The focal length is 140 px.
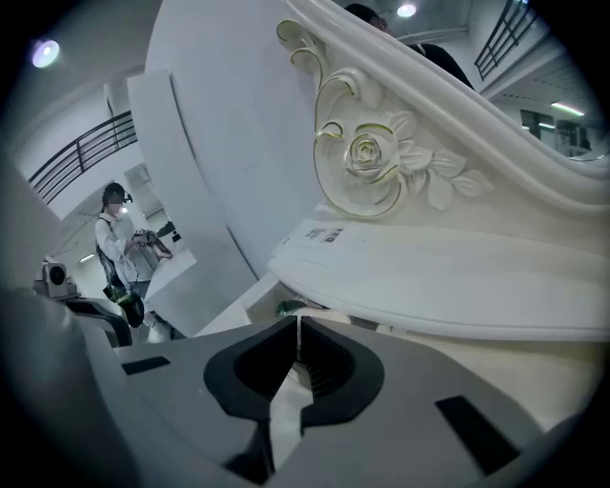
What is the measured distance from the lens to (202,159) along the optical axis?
1.764 feet

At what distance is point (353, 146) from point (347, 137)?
0.80 inches

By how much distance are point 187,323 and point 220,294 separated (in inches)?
10.55

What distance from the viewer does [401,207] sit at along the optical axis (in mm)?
155

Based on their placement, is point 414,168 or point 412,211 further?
point 412,211

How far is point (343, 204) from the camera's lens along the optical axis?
20.4cm

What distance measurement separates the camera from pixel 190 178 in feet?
1.90

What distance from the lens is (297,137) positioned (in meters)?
0.21

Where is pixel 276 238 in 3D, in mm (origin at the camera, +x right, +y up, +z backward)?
(-90, 19, -467)

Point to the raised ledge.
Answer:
(458, 277)

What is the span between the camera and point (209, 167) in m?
0.53

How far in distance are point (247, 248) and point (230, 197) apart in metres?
0.28

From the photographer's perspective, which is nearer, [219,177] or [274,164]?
[274,164]

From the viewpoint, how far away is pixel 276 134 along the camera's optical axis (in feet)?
0.78

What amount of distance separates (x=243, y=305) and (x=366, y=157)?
22.5cm

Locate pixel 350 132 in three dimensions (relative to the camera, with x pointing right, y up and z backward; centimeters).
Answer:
(5.5, 13.4, -14.2)

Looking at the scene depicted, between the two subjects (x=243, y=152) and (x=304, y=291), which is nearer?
(x=304, y=291)

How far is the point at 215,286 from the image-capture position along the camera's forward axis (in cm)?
75.2
